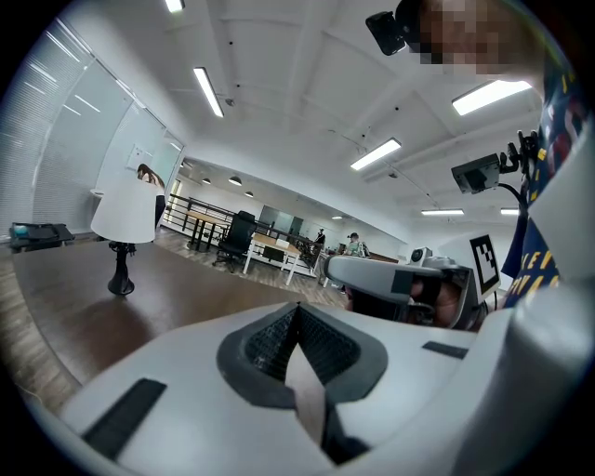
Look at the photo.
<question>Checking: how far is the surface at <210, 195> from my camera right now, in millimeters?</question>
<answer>5005</answer>
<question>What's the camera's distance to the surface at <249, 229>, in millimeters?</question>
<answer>2870</answer>
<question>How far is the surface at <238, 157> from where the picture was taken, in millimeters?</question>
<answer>3230</answer>
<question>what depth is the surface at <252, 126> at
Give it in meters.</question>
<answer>3.200</answer>
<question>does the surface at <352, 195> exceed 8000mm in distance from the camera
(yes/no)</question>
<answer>No</answer>
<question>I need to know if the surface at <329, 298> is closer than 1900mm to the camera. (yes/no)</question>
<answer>No</answer>
